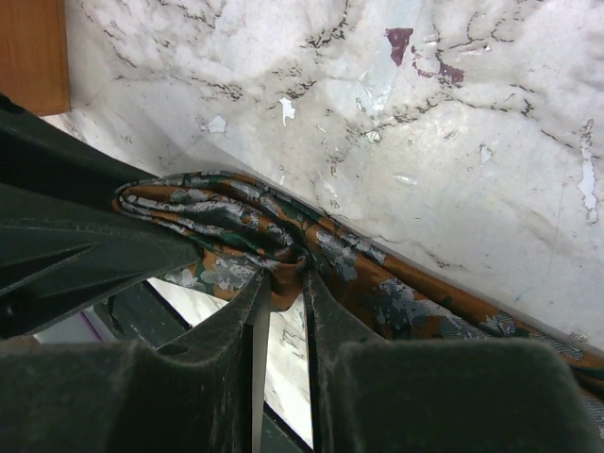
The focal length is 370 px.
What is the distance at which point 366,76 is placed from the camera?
0.109 meters

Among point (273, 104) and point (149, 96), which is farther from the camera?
point (149, 96)

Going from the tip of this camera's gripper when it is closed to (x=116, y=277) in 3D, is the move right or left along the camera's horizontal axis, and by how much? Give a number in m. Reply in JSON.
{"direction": "left", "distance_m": 0.069}

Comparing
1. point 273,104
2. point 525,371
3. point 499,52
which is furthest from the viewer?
point 273,104

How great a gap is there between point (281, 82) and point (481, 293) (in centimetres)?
9.5

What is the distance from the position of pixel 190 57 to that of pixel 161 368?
0.146 m

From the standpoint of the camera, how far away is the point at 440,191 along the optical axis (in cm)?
10.8

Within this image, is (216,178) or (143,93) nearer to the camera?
(216,178)

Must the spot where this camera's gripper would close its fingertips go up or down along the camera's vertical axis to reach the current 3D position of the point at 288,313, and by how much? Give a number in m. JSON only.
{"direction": "down", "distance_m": 0.021}

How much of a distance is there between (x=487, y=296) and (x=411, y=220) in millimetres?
32

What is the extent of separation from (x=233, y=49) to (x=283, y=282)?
0.294ft

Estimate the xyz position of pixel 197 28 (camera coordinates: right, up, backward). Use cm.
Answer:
(-4.2, 7.9, -14.5)

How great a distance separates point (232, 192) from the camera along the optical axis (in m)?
0.151

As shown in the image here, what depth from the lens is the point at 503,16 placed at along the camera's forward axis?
8.3cm

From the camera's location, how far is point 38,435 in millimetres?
29

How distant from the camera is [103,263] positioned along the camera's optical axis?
13.9cm

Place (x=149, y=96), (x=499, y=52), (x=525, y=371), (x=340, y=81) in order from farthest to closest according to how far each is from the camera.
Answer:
(x=149, y=96) > (x=340, y=81) > (x=499, y=52) > (x=525, y=371)

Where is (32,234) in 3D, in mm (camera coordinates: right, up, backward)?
(-90, -2, -120)

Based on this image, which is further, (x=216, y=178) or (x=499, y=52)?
(x=216, y=178)

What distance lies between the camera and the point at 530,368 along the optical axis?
1.26 inches

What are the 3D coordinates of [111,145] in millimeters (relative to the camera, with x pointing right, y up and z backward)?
(-121, 52, -230)

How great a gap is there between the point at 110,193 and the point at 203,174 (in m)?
0.039

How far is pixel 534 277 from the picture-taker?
10.0 centimetres

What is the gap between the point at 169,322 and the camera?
0.279m

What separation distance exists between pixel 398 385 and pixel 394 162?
0.091 metres

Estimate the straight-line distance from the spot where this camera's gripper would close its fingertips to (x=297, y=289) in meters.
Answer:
0.006

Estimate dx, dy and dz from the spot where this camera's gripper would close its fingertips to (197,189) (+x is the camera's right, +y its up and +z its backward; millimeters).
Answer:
(-38, 36, -1)
